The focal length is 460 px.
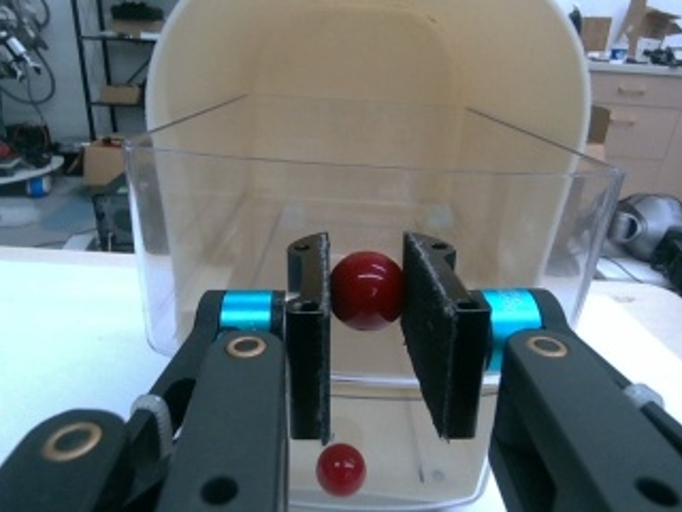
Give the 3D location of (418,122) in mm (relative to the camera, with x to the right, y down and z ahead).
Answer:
(46, -80, 280)

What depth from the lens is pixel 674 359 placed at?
1.164ft

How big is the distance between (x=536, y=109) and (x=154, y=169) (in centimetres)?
12.7

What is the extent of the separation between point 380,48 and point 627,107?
106.98 inches

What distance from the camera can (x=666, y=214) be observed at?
2.029 m

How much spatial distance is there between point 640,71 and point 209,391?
295.2cm

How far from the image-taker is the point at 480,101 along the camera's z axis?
0.771ft

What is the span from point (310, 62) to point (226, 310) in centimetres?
22.0

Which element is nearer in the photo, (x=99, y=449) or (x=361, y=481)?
(x=99, y=449)

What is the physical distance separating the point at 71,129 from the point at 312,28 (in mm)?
3054

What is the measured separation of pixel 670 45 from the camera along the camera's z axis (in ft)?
8.590

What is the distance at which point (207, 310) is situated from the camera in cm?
8.5

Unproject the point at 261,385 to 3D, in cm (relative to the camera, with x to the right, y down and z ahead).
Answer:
(-1.1, 1.7, 6.1)

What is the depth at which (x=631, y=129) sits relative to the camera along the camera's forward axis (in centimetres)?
249.5

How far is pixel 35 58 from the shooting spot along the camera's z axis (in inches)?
100.08

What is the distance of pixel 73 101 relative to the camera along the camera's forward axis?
2.704 meters

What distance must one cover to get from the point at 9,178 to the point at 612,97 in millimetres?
3099

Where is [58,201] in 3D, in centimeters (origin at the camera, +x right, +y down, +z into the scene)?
(-147.8, -28.5, 234.3)

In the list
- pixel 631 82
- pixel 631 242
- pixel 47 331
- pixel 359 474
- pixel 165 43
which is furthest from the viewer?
pixel 631 82

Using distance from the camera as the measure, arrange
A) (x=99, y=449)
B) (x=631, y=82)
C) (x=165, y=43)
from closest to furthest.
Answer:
(x=99, y=449) → (x=165, y=43) → (x=631, y=82)

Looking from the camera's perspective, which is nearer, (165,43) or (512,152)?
(165,43)

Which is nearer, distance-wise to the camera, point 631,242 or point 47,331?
point 47,331

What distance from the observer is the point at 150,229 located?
12.8 centimetres
